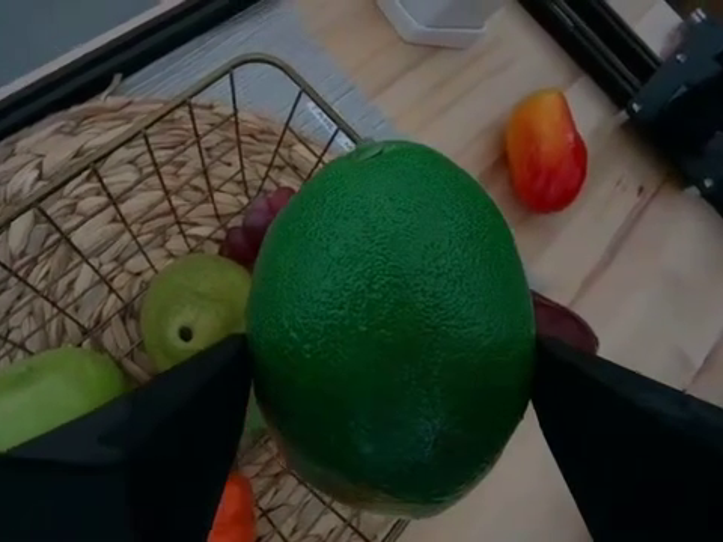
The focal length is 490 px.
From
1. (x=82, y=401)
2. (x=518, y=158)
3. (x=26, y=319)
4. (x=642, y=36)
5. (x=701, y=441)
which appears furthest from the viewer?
(x=642, y=36)

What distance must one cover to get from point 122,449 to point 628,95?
1.954ft

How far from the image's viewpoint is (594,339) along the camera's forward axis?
376 mm

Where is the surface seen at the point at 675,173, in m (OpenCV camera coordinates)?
(0.340, -0.105, 0.533)

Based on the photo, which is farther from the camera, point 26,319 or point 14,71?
point 14,71

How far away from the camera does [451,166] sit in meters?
0.103

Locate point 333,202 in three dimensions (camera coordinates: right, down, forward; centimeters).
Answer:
(-0.5, -1.3, 9.5)

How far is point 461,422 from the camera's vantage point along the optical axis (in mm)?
90

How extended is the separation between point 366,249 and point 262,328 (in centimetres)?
2.7

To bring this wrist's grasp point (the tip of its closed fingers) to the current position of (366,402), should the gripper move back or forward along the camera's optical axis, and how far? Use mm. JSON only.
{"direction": "back", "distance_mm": 21}

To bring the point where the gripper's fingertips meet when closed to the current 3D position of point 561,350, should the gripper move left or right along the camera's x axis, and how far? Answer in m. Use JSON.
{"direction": "right", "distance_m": 0.032}

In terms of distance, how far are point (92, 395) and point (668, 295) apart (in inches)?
19.80

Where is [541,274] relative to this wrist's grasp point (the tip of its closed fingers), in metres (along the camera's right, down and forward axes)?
(0.155, -0.017, 0.335)

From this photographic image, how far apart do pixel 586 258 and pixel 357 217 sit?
1.411ft

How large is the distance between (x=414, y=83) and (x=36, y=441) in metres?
0.454

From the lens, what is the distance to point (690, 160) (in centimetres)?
51.2

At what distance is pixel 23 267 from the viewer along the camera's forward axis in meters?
0.310

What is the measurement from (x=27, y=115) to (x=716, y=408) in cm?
40.7

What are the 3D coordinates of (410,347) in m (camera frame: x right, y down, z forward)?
(0.009, 0.014, 0.087)

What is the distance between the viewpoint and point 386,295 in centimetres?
8.8

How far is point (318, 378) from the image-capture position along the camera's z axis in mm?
90

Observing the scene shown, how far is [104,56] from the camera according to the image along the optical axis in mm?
360

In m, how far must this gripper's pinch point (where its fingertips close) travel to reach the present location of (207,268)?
0.193

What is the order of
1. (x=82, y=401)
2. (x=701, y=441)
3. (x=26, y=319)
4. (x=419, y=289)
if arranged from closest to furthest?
(x=701, y=441), (x=419, y=289), (x=82, y=401), (x=26, y=319)

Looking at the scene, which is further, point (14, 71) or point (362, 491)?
point (14, 71)

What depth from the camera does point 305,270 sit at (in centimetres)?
9.2

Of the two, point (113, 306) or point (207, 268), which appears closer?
point (207, 268)
